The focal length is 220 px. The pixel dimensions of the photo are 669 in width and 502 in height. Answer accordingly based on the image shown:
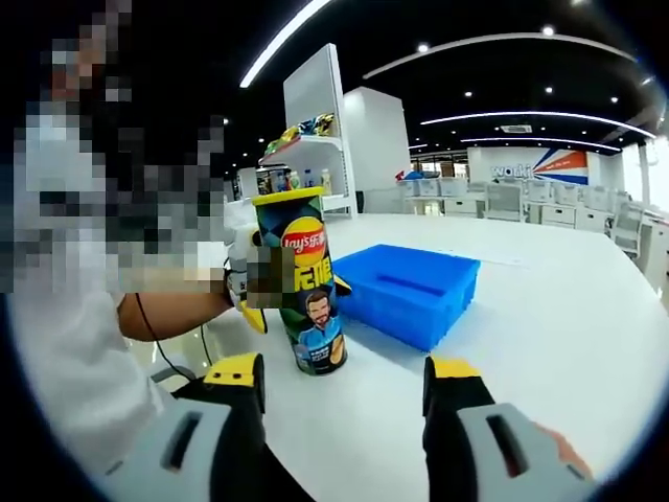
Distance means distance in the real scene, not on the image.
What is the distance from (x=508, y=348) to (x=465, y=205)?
2357 millimetres

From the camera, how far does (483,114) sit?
135.01 inches

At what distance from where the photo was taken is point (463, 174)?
5.53 m

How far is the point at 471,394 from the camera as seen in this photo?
0.199 ft

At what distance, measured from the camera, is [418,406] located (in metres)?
0.17

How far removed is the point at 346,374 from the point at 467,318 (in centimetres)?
20.0

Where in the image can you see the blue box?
(410, 291)

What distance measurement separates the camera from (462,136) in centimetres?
497.6

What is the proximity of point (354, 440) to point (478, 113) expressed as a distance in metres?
5.45

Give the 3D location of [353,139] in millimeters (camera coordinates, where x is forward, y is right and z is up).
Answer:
(2849, 115, 1599)

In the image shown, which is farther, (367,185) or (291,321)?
(367,185)

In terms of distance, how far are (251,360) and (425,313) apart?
19.3 centimetres

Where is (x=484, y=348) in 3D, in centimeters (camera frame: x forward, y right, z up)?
(22.2, 17.7, -12.3)

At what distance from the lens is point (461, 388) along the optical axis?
0.07 meters

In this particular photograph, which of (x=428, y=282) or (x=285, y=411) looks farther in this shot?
(x=428, y=282)

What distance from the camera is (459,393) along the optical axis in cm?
6.3

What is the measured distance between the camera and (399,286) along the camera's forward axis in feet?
1.40

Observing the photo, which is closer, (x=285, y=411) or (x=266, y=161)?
(x=285, y=411)
